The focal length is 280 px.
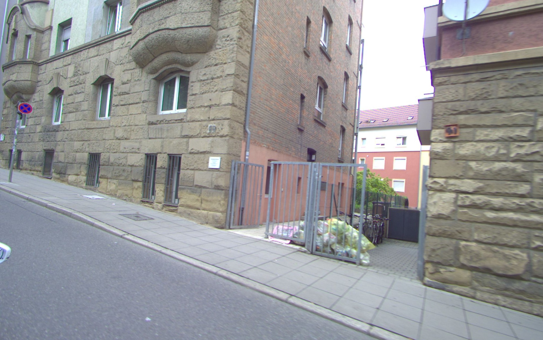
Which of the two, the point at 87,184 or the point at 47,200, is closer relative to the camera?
the point at 47,200

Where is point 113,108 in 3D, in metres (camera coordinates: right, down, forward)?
(-6.06, -2.54, 10.60)

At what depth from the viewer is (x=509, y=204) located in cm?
444

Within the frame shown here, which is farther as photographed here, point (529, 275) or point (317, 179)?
point (317, 179)

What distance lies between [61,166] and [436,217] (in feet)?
46.8

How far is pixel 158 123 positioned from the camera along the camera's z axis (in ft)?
30.0

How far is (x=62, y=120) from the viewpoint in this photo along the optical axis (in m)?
12.6

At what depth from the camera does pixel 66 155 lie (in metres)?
12.2

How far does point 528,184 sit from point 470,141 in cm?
102

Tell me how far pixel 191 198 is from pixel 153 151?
2362 mm

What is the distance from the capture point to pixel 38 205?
7.73 meters

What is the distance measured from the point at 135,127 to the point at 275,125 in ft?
16.1

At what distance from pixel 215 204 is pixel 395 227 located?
1147 cm

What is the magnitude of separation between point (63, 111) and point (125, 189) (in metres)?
6.16

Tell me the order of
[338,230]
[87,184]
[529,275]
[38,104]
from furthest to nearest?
[38,104] > [87,184] > [338,230] > [529,275]

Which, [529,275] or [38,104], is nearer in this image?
[529,275]

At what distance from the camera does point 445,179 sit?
16.2ft

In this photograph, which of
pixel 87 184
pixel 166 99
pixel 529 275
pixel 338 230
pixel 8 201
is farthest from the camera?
pixel 87 184

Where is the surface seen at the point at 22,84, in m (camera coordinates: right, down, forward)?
(-12.80, -4.58, 14.26)

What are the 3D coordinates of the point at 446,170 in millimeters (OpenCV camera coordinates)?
(3057, -128, 4904)

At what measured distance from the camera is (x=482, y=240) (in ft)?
15.0

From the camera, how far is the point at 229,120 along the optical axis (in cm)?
760

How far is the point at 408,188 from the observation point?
3670 cm
